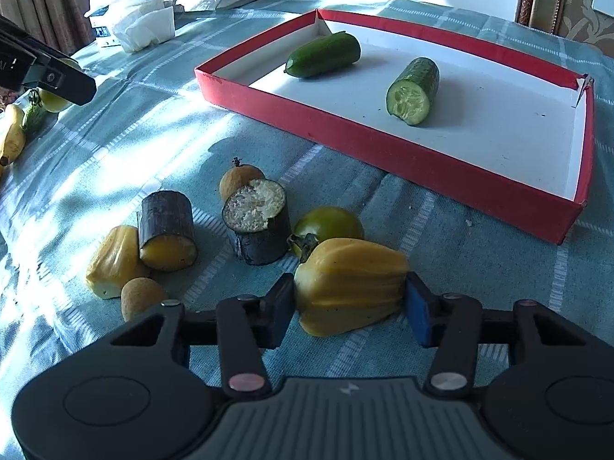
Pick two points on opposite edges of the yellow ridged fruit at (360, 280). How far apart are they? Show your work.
Physical size ≈ 4.3 cm
Endpoints: (295, 293), (407, 272)
Apparent size = √((407 − 295)² + (293 − 272)²) = 114 px
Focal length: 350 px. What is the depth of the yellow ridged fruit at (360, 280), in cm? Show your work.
Distance from the camera = focal length × physical size ÷ apparent size = 350 × 4.3 ÷ 114 = 13.2 cm
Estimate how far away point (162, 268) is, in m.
0.164
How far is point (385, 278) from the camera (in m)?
0.126
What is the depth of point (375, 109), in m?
0.267
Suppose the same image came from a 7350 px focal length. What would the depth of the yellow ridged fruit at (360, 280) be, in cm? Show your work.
Distance from the camera = focal length × physical size ÷ apparent size = 7350 × 4.3 ÷ 114 = 277.2 cm
